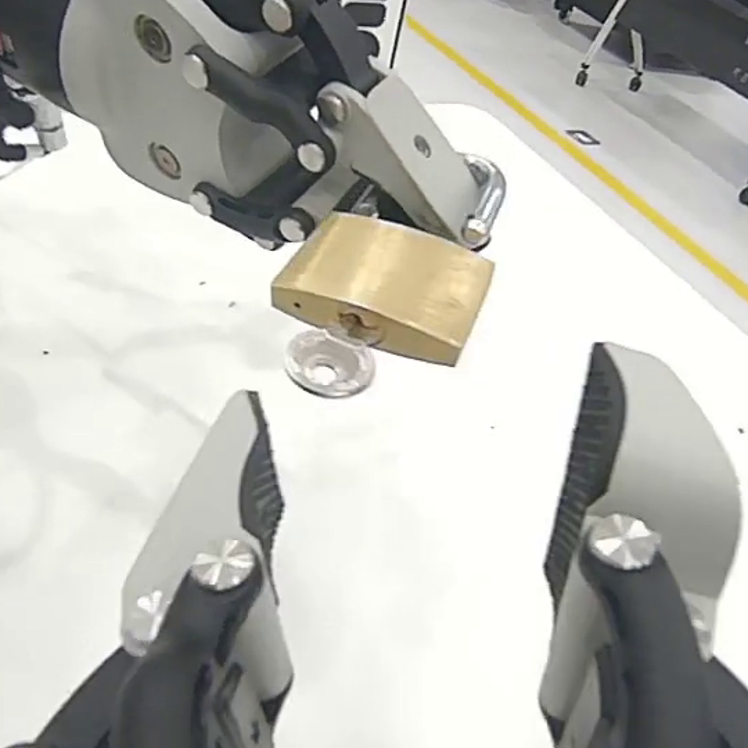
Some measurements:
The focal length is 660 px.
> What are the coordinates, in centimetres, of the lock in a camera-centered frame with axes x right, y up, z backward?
(0.2, 2.7, -15.7)
